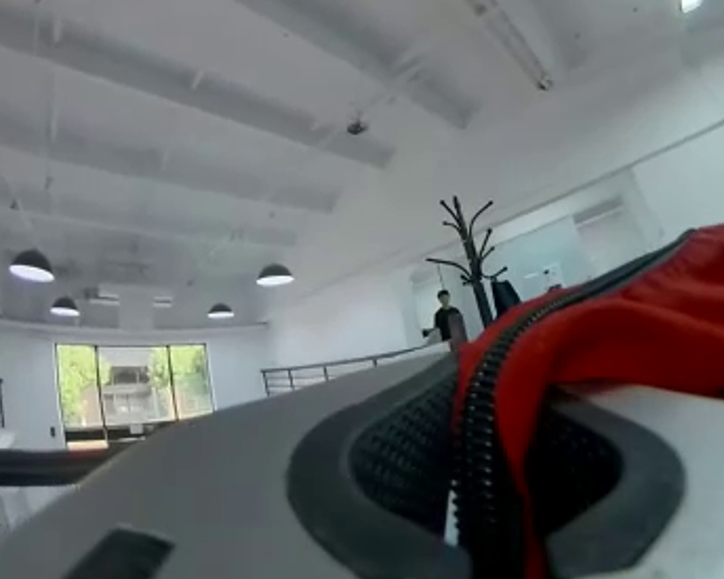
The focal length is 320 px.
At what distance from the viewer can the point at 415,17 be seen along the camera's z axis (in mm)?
2035

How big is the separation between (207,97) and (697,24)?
17.171 ft

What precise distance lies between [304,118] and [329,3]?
5.477 feet

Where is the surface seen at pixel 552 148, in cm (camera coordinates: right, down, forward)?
(198.9, -144.9, 271.5)

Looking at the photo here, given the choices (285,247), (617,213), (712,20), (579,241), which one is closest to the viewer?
(712,20)

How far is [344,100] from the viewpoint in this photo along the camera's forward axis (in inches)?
126.74

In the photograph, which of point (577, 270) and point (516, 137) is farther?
point (577, 270)

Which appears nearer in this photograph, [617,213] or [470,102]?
[470,102]

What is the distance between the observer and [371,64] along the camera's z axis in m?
2.535

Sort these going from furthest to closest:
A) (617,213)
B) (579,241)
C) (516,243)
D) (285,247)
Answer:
(285,247), (516,243), (579,241), (617,213)

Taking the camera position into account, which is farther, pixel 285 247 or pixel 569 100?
pixel 285 247

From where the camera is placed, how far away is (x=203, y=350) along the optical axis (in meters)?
7.868

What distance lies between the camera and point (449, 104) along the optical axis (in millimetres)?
3218

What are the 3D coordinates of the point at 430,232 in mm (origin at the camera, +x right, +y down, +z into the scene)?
(887, -736, 4141)

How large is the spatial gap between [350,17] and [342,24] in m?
0.104

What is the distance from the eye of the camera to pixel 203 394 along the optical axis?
780.9cm

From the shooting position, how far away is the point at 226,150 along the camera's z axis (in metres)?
3.894

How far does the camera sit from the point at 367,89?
3.035 meters

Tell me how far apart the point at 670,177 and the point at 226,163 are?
5.379 metres

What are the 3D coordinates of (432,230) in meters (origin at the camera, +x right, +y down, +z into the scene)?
(0.911, -0.761, 4.116)

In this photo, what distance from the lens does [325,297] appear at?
21.097 ft

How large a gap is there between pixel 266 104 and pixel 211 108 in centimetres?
58.8

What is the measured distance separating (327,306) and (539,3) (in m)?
5.823
